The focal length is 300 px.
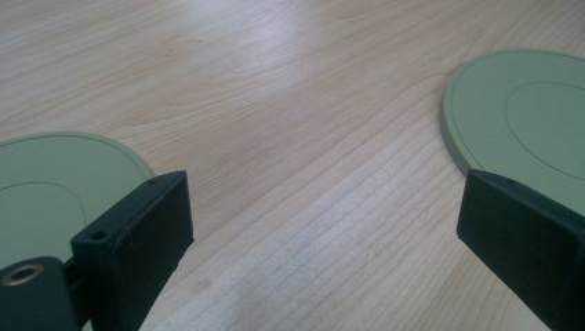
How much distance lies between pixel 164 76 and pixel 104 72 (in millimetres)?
49

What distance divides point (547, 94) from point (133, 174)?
27.0cm

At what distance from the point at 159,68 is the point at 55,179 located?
11.0cm

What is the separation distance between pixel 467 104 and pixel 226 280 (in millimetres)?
183

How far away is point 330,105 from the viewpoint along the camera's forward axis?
0.21 meters

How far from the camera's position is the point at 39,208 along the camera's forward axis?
16.2 cm

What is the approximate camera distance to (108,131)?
0.655 ft

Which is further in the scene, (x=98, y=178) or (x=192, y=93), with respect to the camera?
(x=192, y=93)

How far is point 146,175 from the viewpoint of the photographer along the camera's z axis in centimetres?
17.3

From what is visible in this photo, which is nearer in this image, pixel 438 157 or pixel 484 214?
pixel 484 214

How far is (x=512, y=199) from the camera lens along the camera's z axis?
0.250 ft

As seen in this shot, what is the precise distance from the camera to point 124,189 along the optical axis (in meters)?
0.17

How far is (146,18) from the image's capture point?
0.27m

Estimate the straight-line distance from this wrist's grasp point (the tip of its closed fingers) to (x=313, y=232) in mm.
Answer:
57

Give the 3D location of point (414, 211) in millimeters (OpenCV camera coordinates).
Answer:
(69, 26, 169)

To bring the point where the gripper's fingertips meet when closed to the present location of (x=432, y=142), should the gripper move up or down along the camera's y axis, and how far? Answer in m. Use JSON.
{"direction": "up", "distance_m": 0.022}

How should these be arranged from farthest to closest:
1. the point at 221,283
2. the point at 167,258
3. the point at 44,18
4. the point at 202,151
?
the point at 44,18 > the point at 202,151 > the point at 221,283 > the point at 167,258

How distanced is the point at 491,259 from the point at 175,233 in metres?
0.09

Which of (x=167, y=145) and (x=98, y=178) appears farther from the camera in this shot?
(x=167, y=145)

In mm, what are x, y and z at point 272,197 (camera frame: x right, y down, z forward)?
(-12, 19, 173)

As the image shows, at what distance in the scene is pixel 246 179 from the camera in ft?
0.59

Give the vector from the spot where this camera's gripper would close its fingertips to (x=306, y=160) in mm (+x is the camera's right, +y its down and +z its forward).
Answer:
(-1, -11, 73)

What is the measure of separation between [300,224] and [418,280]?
66mm

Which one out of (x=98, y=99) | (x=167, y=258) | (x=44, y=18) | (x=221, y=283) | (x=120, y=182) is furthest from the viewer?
(x=44, y=18)

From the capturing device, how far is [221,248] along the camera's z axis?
0.516 ft

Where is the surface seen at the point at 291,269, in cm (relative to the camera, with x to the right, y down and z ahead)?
(0.0, 5.3, 15.2)

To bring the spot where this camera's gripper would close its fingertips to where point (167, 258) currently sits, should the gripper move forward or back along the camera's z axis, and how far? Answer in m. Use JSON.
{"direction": "back", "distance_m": 0.033}
